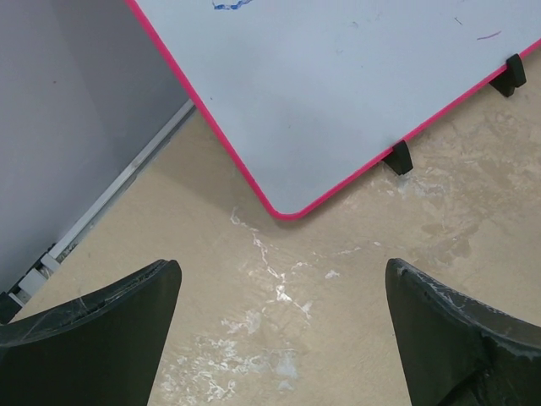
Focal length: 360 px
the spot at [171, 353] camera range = 13 inches
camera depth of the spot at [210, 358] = 13 inches
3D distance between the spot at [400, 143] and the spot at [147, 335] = 11 inches
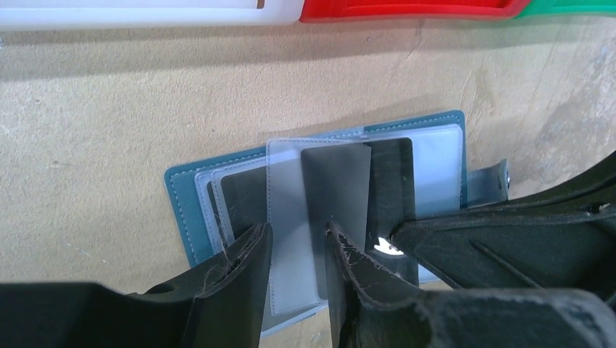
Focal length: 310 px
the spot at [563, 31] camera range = 9 inches
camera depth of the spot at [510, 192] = 9 inches
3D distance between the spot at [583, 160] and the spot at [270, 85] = 11 inches
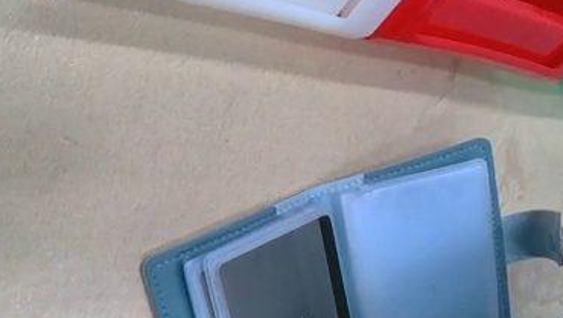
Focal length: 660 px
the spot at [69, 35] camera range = 8 inches
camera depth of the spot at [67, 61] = 8 inches
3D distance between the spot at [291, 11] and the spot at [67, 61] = 3 inches
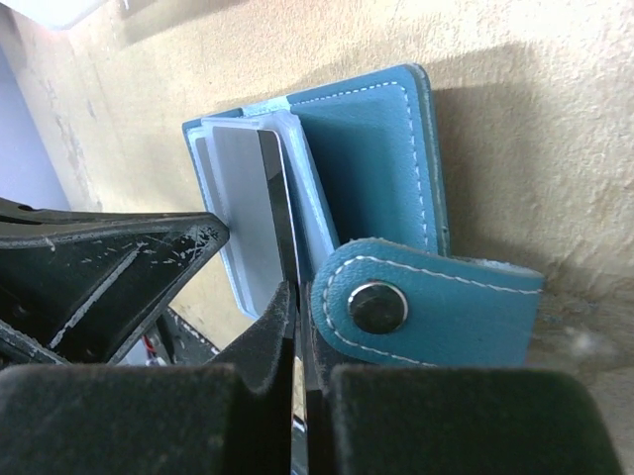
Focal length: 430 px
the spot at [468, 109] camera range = 4 inches
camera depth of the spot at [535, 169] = 4 inches
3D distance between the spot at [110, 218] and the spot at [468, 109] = 6 inches
